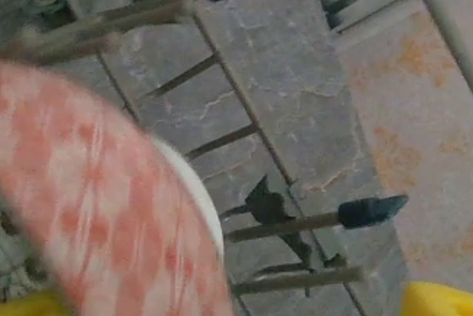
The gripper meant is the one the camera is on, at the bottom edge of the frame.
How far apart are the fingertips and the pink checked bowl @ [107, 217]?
1.1 in.
